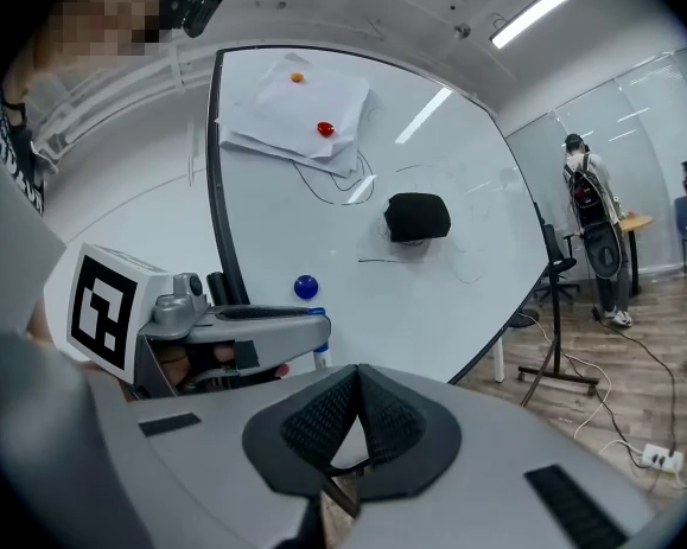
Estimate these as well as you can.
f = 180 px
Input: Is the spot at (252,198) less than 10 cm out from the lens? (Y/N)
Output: N
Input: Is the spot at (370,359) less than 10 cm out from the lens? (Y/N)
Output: N
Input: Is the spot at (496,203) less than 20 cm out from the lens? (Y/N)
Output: N
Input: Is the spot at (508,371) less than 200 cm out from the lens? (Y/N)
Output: Y
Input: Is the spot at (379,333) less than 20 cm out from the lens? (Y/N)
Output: N
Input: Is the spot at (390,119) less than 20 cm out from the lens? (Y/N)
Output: N
